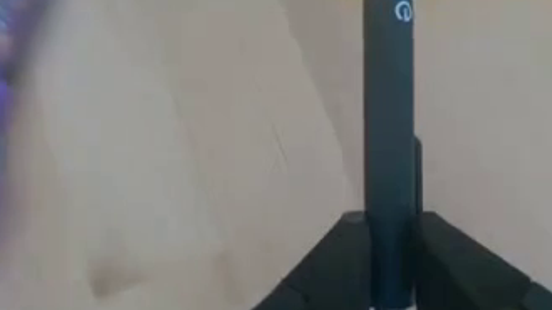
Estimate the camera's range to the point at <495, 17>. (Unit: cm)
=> approx. 17.2cm
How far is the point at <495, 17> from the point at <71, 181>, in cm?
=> approx. 15.4cm
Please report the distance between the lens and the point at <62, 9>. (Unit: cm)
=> approx. 21.0cm
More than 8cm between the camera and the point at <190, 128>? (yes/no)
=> yes
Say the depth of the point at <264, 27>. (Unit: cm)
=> approx. 19.0cm
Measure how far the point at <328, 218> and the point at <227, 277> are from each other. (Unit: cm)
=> approx. 3.8cm
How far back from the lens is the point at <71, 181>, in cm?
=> approx. 19.8cm
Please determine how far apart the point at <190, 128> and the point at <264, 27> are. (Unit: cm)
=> approx. 4.3cm
